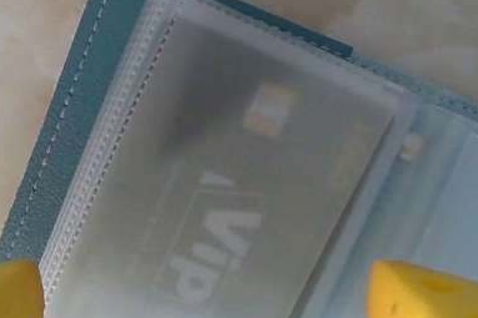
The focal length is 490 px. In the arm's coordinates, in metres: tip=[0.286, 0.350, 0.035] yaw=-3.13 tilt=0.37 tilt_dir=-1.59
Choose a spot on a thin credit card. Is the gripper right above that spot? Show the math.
Thin credit card: pixel (246, 137)
Where the gripper would land: (205, 254)
Error right in the image: about 0.008 m
Error up in the image: about 0.026 m
Image right, in the arm's axes = (cos(yaw), sin(yaw)) = (cos(-3.13), sin(-3.13)) = (-1.000, -0.012)
Image up, in the arm's axes = (-sin(yaw), cos(yaw)) = (0.012, -1.000)
Move = error right * image right + error up * image up = 0.008 * (-1.000, -0.012) + 0.026 * (0.012, -1.000) = (-0.008, -0.026) m
Goal = tip + move = (0.286, 0.350) + (-0.008, -0.026) = (0.278, 0.324) m
Distance to move = sqrt((-0.008)^2 + (-0.026)^2) = 0.027 m
Lined up (within 0.02 m)? 0.027 >= 0.02, so no
